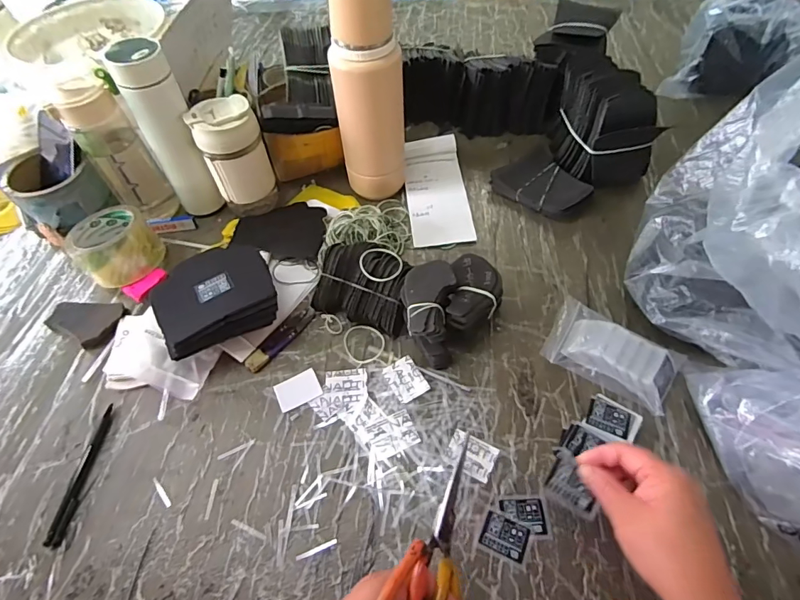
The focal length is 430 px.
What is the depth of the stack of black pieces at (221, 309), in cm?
50.8
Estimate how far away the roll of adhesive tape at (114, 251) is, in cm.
57.9
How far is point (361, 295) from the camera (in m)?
0.509
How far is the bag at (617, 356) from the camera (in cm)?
48.5
